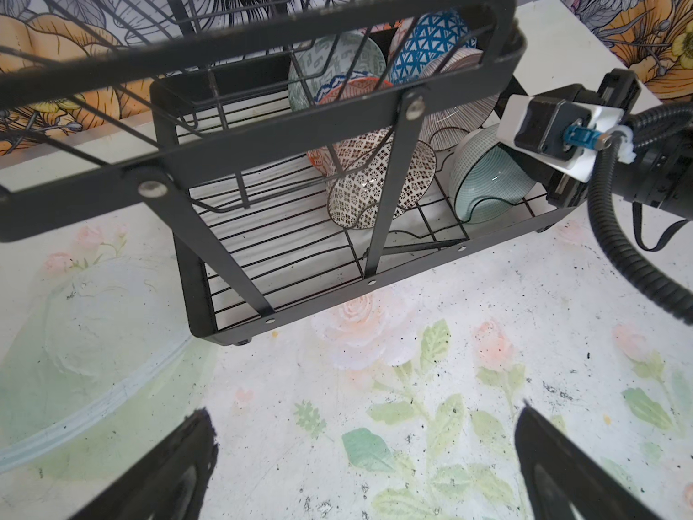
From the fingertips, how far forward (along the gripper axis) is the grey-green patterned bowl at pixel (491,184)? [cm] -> 28.5 cm
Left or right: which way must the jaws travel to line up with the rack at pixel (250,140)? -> left
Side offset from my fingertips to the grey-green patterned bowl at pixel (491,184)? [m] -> right by 0.148 m
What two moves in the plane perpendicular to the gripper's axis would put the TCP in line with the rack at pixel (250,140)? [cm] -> left by 3.8 cm; up by 7.3 cm
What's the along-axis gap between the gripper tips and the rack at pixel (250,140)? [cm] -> 5.0 cm
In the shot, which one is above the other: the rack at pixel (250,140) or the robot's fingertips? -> the rack at pixel (250,140)
